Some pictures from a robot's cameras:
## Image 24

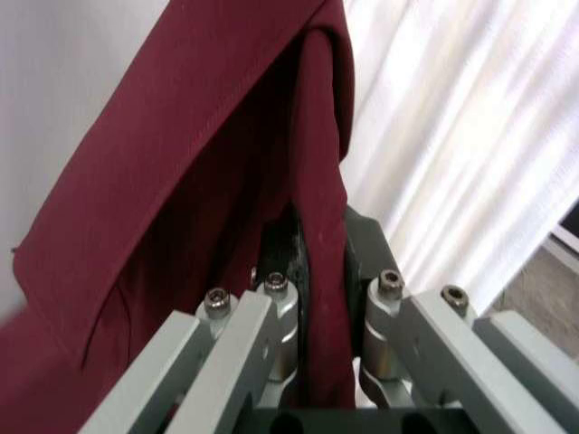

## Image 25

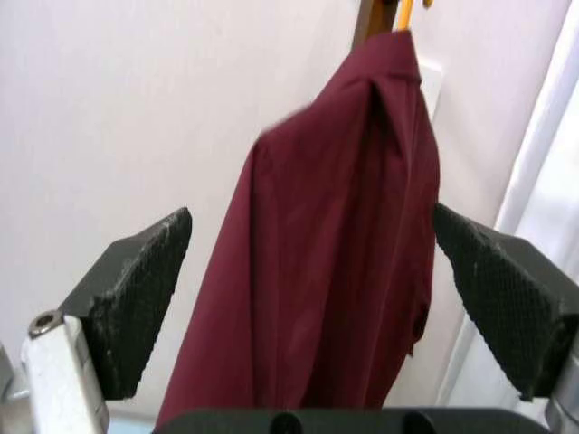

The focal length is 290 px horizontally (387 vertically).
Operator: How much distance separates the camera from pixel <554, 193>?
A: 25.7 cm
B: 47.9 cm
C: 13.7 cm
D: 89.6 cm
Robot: B
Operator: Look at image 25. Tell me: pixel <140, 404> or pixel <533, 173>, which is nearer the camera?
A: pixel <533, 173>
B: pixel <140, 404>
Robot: A
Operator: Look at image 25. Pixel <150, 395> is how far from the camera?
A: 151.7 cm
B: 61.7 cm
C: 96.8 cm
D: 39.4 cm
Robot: B
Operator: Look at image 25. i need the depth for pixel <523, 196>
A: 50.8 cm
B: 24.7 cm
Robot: A
